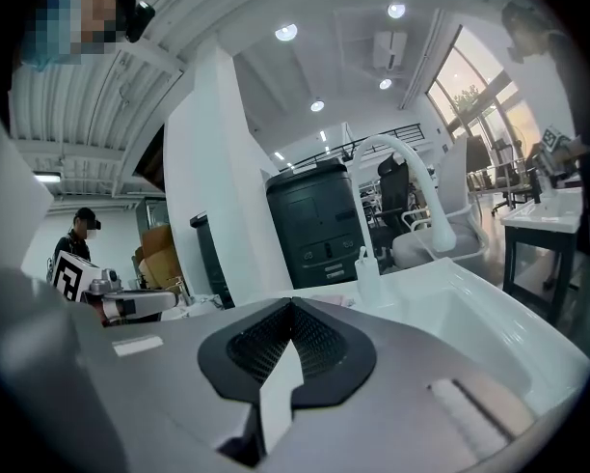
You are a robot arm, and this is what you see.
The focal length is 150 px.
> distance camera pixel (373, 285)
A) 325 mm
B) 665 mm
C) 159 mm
A) 325 mm
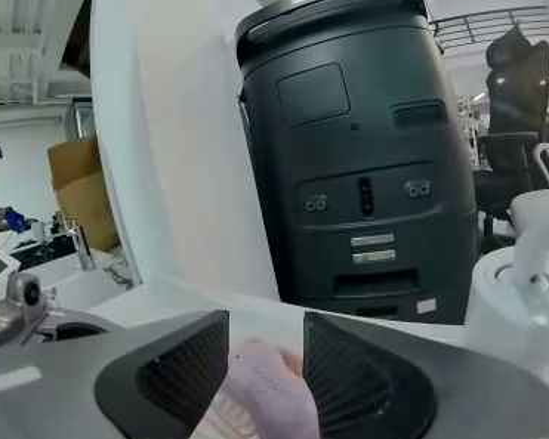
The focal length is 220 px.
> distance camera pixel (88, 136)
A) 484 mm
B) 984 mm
B) 984 mm
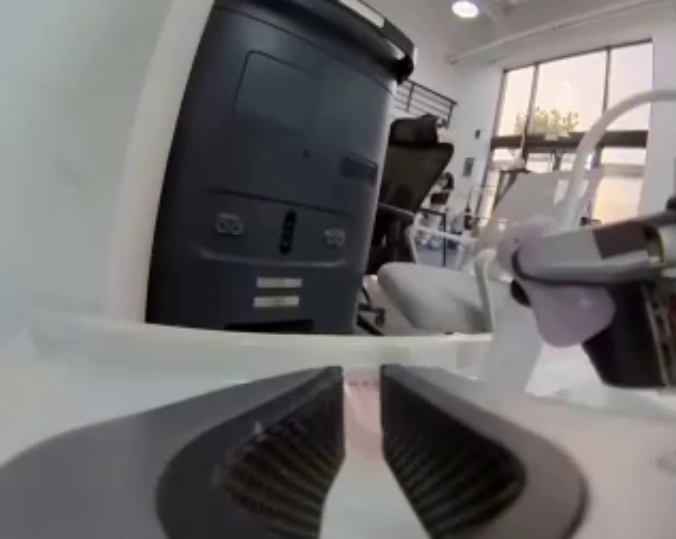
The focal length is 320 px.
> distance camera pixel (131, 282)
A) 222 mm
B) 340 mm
B) 340 mm
